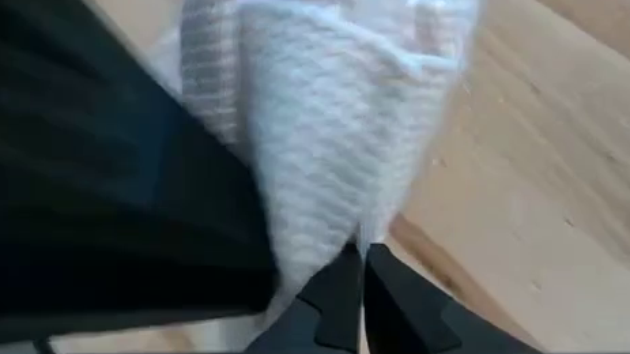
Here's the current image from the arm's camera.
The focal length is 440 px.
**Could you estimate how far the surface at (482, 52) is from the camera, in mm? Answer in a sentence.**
In camera coordinates, the surface at (482, 52) has a depth of 140 mm.

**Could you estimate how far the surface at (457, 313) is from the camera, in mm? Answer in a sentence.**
In camera coordinates, the surface at (457, 313) has a depth of 68 mm.

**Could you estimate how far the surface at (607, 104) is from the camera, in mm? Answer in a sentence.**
In camera coordinates, the surface at (607, 104) has a depth of 124 mm.

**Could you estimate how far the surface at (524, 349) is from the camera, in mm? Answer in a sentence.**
In camera coordinates, the surface at (524, 349) has a depth of 60 mm.

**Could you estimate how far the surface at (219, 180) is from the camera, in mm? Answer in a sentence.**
In camera coordinates, the surface at (219, 180) has a depth of 83 mm.

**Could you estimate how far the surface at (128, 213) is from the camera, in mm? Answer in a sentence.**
In camera coordinates, the surface at (128, 213) has a depth of 67 mm.

